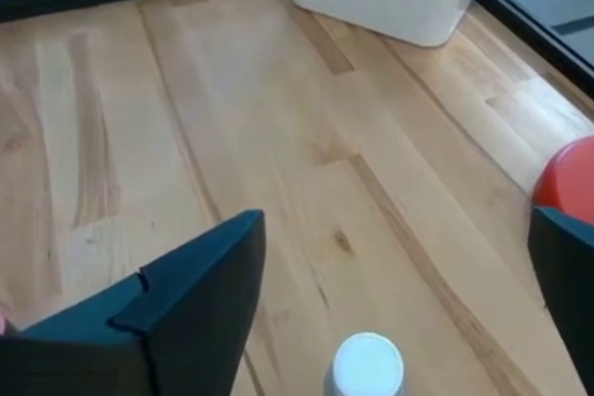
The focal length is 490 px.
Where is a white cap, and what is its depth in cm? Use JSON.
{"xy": [368, 362], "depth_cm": 18.3}
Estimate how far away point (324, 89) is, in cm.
43.9
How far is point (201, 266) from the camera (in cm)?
7.6
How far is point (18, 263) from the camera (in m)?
0.307
